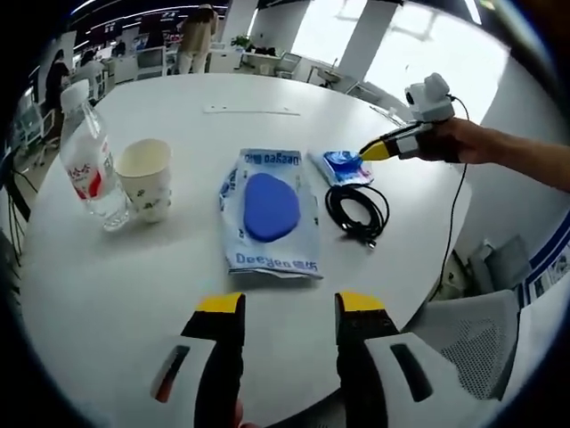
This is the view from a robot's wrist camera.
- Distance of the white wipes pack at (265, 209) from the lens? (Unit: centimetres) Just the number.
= 23.4
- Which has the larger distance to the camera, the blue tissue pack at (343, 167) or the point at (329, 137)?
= point at (329, 137)
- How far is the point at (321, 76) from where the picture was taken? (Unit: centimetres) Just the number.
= 242.3
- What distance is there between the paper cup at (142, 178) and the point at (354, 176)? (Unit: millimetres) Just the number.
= 352
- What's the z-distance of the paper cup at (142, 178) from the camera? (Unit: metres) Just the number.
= 0.131
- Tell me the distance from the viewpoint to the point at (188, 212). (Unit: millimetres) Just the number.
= 209
